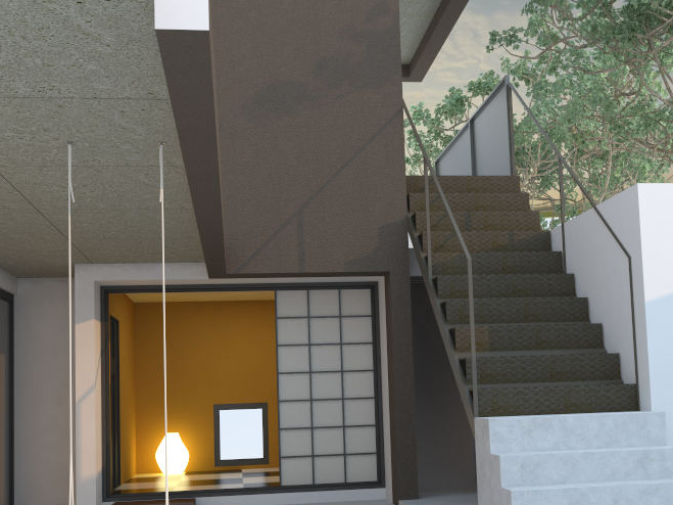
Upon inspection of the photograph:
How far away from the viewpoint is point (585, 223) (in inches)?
271

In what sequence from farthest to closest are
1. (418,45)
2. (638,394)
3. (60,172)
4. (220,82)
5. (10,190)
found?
(418,45) → (220,82) → (638,394) → (10,190) → (60,172)

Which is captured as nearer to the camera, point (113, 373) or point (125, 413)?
point (113, 373)

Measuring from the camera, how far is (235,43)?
318 inches

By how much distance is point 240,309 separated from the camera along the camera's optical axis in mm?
11165

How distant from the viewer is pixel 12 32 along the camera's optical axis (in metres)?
3.07

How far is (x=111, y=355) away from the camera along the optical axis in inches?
356

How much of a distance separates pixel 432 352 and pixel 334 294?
3.60 feet

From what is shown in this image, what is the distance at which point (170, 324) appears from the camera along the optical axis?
11039 millimetres

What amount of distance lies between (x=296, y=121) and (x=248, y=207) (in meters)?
0.88

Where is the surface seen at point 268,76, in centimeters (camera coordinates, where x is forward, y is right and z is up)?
(806, -60, 154)

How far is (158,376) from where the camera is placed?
10923 millimetres

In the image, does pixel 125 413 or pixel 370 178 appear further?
pixel 125 413

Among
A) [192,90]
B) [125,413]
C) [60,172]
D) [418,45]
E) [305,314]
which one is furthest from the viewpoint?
[418,45]

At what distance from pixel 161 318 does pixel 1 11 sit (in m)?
8.34

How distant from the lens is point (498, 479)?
17.2 feet

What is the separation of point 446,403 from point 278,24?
3.71 metres

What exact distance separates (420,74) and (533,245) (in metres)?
4.80

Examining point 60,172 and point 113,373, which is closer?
point 60,172

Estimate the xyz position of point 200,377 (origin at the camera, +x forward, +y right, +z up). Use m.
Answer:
(10.97, -1.65, -1.53)

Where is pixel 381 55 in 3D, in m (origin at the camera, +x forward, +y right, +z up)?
(8.21, 0.41, 1.75)

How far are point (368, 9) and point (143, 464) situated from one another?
19.4ft

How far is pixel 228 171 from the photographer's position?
25.9 feet
